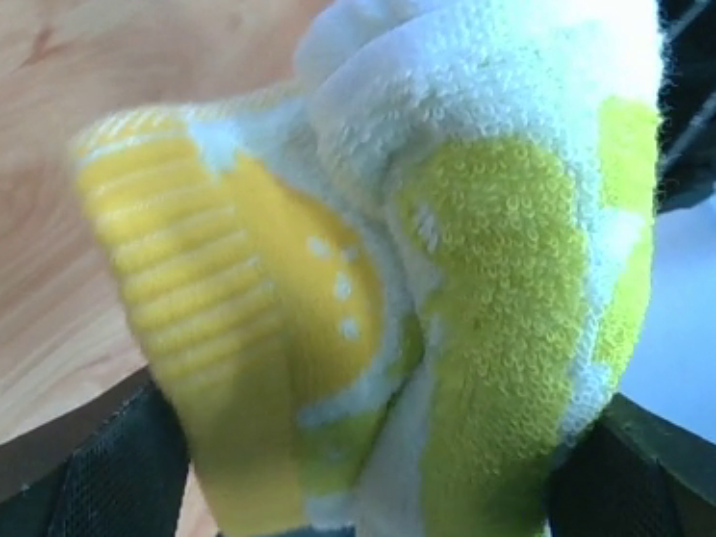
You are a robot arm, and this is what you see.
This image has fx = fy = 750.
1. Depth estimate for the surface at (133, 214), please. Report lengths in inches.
Looks like 4 inches.
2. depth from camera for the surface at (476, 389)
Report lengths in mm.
It's 109 millimetres away.
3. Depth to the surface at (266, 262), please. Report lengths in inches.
4 inches.
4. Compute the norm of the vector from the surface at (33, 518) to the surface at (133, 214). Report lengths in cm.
approx 4 centimetres
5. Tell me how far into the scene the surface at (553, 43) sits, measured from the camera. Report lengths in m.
Approximately 0.09 metres.
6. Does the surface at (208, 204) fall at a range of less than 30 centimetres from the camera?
yes
